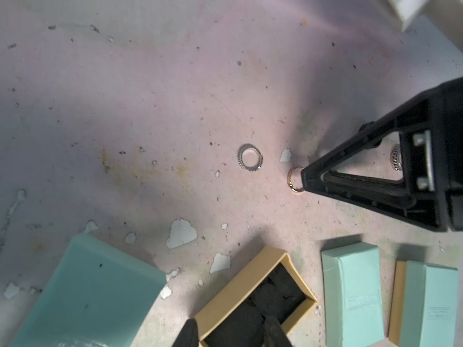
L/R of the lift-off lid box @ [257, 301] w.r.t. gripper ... Right.
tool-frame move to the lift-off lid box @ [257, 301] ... Right by 1.8 cm, down by 3.5 cm and forward by 3.8 cm.
